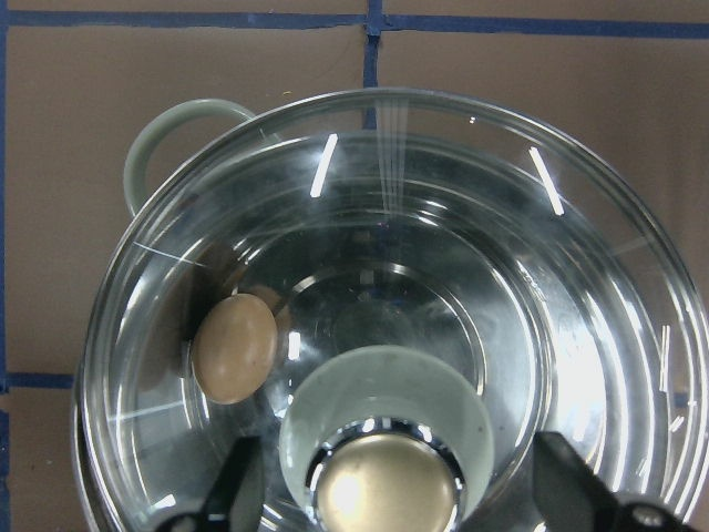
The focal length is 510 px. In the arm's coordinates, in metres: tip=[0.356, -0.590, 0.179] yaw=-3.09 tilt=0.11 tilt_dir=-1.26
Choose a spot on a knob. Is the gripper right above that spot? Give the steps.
Knob: pixel (382, 488)
Where the gripper would land: (395, 455)
Gap right in the image ≈ -0.004 m
Gap up in the image ≈ -0.007 m
Image right, in the arm's axes = (cos(yaw), sin(yaw)) = (cos(-3.09), sin(-3.09)) = (-0.999, -0.052)
Image up, in the arm's axes = (-sin(yaw), cos(yaw)) = (0.052, -0.999)
Move = gap right × image right + gap up × image up = -0.004 × (-0.999, -0.052) + (-0.007) × (0.052, -0.999) = (0.004, 0.007) m
Goal = tip + move = (0.356, -0.590) + (0.004, 0.007) = (0.360, -0.583) m
Distance to move = √(0.004² + 0.007²) = 0.008 m
Lined up (within 0.02 m)? 0.008 < 0.02, so yes
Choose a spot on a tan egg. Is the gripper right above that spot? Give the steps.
Tan egg: pixel (235, 349)
Where the gripper would land: (395, 455)
Gap right in the image ≈ -0.076 m
Gap up in the image ≈ 0.020 m
Image right, in the arm's axes = (cos(yaw), sin(yaw)) = (cos(-3.09), sin(-3.09)) = (-0.999, -0.052)
Image up, in the arm's axes = (-sin(yaw), cos(yaw)) = (0.052, -0.999)
Move = gap right × image right + gap up × image up = -0.076 × (-0.999, -0.052) + 0.020 × (0.052, -0.999) = (0.077, -0.016) m
Goal = tip + move = (0.356, -0.590) + (0.077, -0.016) = (0.433, -0.606) m
Distance to move = √(0.077² + (-0.016)²) = 0.079 m
Lined up (within 0.02 m)? 0.079 ≥ 0.02, so no
